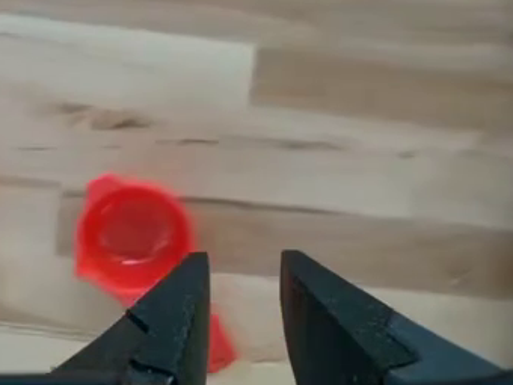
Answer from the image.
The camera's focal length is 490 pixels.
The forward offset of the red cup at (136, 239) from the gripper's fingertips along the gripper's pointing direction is 155 mm.
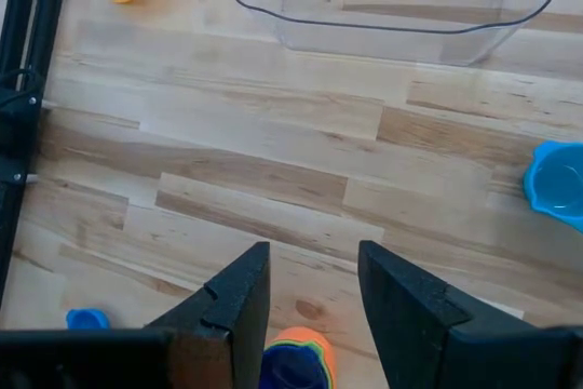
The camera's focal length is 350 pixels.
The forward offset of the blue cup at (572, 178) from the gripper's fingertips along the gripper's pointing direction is 198 mm.
